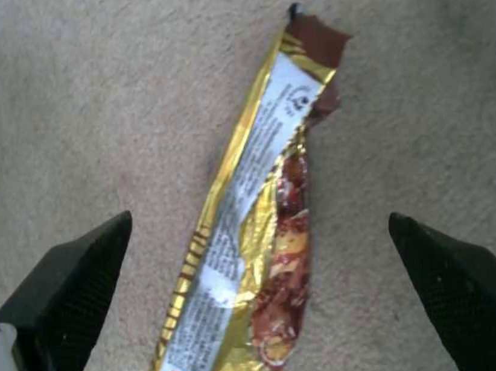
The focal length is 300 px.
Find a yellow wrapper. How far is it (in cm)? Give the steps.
Pixel: (247, 251)
Endpoints: (204, 201), (310, 235)
Size in pixels = √((310 - 204)² + (235 - 201)²) = 111 px
Physical size ≈ 6.2 cm
Distance from the camera = focal length × physical size / size in pixels = 300 × 6.2 / 111 = 16.8 cm
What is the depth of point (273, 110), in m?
0.161
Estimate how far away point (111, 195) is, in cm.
21.1
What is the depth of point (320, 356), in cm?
17.4
